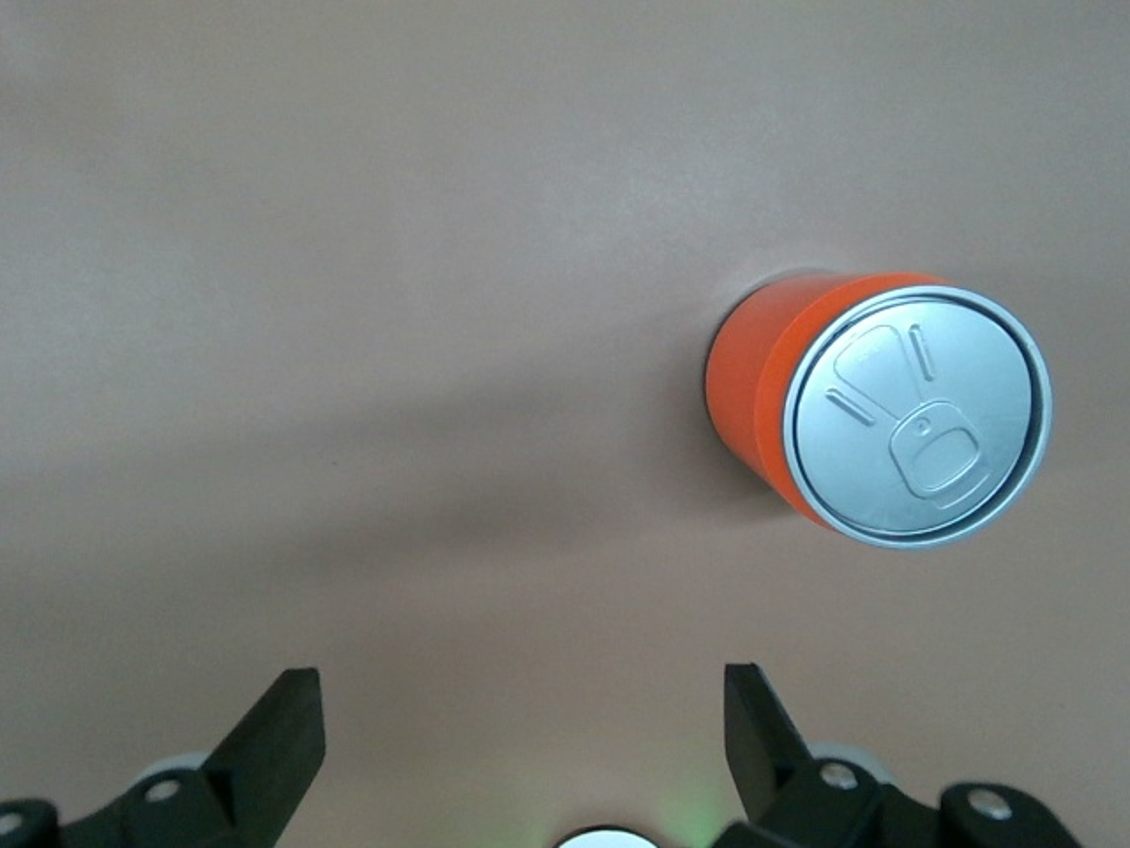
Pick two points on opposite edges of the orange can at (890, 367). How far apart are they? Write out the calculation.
Real size ≈ 16.2 cm
Opposite edges: (826, 524), (928, 276)
Apparent size = √((928 - 826)² + (524 - 276)²) = 268 px
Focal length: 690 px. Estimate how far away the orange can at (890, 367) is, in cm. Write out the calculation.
Distance from the camera = focal length × real size / apparent size = 690 × 16.2 / 268 = 41.7 cm
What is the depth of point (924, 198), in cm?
57.8
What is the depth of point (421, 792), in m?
0.708
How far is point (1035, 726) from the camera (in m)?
0.682
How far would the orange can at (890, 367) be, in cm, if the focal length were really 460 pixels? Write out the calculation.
Distance from the camera = focal length × real size / apparent size = 460 × 16.2 / 268 = 27.8 cm
